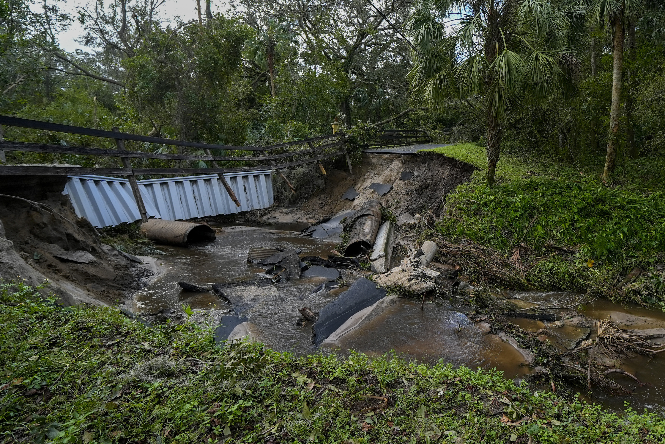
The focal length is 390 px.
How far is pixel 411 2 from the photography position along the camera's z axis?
69.4 ft

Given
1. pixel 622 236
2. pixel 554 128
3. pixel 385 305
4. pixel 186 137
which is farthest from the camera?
pixel 186 137

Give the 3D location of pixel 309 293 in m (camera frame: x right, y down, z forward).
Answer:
(-0.37, 1.26, 7.12)

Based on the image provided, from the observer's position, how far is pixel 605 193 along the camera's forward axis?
8.25 m

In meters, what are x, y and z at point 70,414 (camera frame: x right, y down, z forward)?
(-1.53, 1.13, 2.52)

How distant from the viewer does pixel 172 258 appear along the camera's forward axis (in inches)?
368

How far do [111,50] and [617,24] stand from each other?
93.1 ft

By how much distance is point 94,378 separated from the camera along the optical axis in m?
2.88

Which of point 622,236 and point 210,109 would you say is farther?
point 210,109

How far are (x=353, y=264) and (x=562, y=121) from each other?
466 inches

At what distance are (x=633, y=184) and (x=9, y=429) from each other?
1333cm

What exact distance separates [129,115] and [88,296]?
45.6ft

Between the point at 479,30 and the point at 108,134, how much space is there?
29.2 ft

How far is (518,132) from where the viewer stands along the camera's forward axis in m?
17.0

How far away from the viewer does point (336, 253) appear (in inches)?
368

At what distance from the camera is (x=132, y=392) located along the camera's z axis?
9.25 feet

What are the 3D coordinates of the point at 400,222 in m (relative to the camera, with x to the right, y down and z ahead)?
(2.21, 0.01, 12.35)

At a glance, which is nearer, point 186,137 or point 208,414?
point 208,414

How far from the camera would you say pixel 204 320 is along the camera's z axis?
436cm

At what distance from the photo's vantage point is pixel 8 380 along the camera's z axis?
2710 millimetres

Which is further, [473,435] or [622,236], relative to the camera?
[622,236]

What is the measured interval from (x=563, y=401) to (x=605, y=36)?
16943mm

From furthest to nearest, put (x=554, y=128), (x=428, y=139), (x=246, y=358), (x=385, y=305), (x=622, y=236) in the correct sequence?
(x=428, y=139) > (x=554, y=128) > (x=622, y=236) > (x=385, y=305) > (x=246, y=358)
